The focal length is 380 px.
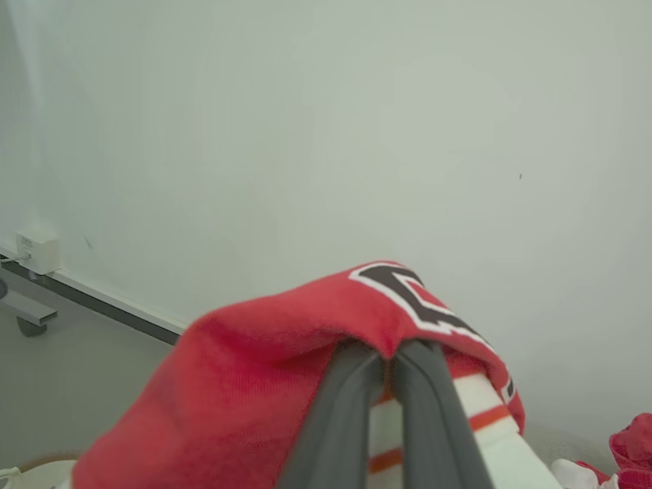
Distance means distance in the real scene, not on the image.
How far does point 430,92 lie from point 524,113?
5.70 inches

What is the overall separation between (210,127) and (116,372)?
55.1 cm

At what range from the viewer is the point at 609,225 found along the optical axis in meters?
0.513

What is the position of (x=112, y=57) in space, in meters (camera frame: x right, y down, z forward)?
(-0.410, -0.361, 0.819)

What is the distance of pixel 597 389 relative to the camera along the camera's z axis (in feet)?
1.899

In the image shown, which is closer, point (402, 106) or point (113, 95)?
point (402, 106)

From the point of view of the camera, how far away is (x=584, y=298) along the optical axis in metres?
0.553

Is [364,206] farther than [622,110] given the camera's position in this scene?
Yes

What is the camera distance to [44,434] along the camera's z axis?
0.708 m

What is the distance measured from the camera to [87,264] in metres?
1.024

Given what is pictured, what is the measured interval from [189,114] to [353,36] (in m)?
0.353

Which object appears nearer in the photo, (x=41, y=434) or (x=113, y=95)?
(x=41, y=434)

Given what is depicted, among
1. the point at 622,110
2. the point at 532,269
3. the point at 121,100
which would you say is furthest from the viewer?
the point at 121,100

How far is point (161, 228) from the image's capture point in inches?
35.00

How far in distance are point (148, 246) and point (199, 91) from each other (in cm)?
36.8

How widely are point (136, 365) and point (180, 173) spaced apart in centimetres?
43.2

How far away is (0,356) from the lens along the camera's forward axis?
862 millimetres

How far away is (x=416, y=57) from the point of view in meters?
0.577

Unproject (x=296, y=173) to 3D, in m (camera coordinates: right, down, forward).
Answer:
(-0.052, -0.128, 0.718)

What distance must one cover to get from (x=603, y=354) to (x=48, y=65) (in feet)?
4.040

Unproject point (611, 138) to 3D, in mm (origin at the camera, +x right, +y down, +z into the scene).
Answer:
(406, -155, 487)

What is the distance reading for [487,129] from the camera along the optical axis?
0.559 meters

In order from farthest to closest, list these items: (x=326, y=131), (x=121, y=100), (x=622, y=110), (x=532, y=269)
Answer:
(x=121, y=100)
(x=326, y=131)
(x=532, y=269)
(x=622, y=110)
